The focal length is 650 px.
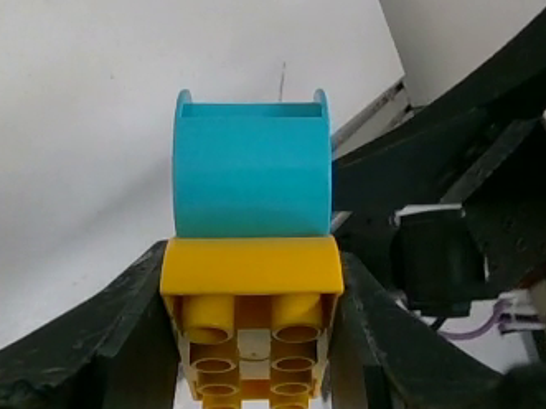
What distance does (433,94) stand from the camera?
0.816 metres

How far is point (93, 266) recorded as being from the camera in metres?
0.411

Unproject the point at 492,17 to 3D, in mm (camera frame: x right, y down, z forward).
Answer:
(249, -213, 725)

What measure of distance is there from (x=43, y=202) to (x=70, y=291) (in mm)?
56

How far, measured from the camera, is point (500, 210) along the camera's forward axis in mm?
239

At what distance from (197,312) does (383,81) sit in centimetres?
64.2

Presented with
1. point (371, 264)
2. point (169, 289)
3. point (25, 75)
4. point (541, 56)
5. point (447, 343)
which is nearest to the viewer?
point (447, 343)

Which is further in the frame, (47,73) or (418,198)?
(47,73)

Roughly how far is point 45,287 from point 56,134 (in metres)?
0.094

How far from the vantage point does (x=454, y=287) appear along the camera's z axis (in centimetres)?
50.4

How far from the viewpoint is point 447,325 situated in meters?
0.757

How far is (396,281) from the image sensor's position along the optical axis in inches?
21.74

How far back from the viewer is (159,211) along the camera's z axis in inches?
17.96

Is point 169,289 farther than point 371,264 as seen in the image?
No

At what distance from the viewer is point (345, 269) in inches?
5.03

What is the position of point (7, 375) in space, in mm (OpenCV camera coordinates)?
(-31, 20, 75)

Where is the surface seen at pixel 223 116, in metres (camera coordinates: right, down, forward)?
(-0.010, -0.018, 0.131)

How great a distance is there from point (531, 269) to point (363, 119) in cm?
48.3

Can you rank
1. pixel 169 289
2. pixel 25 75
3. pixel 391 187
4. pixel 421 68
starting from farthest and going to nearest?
pixel 421 68, pixel 25 75, pixel 391 187, pixel 169 289

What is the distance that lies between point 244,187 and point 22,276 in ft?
0.939

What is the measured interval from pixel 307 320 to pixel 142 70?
0.378 metres

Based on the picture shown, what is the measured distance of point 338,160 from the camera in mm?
213
